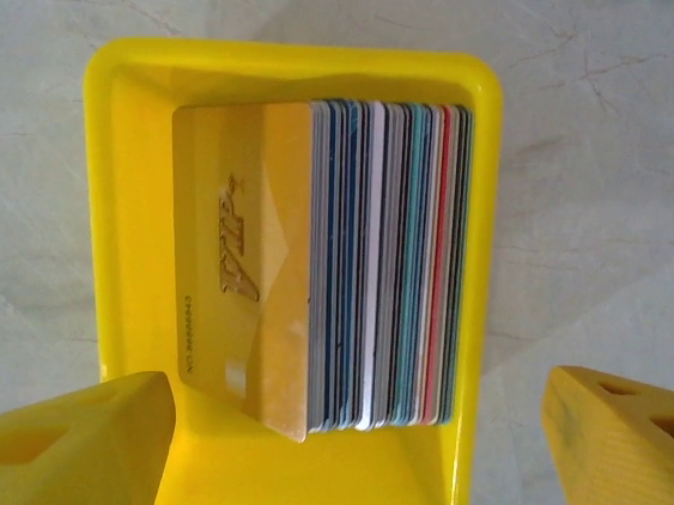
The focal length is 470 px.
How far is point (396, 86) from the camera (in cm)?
11.2
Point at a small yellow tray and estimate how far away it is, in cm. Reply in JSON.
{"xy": [226, 460], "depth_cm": 14.8}
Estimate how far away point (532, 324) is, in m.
0.168
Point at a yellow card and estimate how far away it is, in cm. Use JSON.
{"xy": [242, 154], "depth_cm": 11.9}
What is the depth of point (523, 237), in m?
0.161
